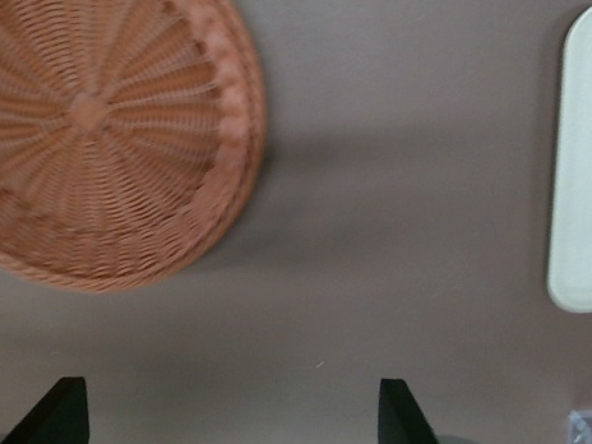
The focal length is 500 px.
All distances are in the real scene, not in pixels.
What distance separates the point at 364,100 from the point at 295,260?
6.17 inches

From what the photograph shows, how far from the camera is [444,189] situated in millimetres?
439

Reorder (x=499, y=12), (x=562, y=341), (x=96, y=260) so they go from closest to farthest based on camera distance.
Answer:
(x=499, y=12), (x=96, y=260), (x=562, y=341)

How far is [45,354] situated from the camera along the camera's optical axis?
503mm

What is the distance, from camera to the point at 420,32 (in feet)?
1.299

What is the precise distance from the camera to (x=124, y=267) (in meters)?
0.415

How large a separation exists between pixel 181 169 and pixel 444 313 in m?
0.281

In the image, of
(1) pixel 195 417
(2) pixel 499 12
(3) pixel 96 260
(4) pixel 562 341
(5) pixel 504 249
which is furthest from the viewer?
(1) pixel 195 417

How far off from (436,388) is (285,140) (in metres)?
0.298

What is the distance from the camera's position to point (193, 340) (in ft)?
1.622

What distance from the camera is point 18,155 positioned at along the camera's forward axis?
41.8 cm

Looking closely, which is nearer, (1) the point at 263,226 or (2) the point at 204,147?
(2) the point at 204,147

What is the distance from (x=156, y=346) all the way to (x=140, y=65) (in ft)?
0.899

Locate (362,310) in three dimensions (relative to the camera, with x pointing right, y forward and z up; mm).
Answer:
(64, 481, -86)

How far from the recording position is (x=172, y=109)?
0.405 meters

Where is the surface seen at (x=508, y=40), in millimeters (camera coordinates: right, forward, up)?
(167, 398, 143)

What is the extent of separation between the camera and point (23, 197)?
0.429 m

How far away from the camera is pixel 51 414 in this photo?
12.1cm

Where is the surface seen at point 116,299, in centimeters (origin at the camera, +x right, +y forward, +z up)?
(-17.7, 48.0, -7.6)

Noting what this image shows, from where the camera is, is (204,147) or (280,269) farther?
(280,269)

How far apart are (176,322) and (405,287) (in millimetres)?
226

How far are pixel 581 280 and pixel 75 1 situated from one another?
49.6 cm
